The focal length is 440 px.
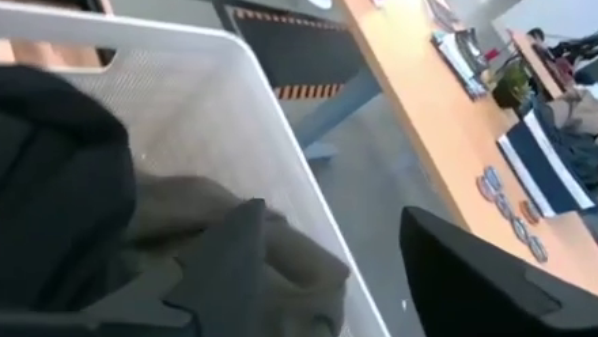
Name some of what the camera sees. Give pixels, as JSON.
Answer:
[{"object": "olive-green cloth", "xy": [306, 279]}, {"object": "olive-green garment", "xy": [301, 249]}]

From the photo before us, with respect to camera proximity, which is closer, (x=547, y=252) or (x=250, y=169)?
(x=250, y=169)

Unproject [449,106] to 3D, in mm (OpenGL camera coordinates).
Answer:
(344, 143, -1018)

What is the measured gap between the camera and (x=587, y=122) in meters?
1.038

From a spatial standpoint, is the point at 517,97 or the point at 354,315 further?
the point at 517,97

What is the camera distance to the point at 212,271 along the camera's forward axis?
0.069 m

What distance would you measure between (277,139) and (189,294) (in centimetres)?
30.7

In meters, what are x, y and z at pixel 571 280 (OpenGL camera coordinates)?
(0.593, -0.244, -0.977)

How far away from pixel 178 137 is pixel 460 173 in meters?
0.653

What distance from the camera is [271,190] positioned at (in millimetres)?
370

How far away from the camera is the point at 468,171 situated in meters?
0.925

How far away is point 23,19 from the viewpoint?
252mm

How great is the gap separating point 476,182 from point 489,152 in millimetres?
155

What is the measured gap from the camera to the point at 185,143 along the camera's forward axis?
41.4 centimetres

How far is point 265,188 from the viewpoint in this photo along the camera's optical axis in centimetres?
37.3

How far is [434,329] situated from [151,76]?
1.052ft

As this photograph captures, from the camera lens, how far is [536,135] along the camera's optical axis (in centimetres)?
102.1

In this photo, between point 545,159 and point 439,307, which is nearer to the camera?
point 439,307
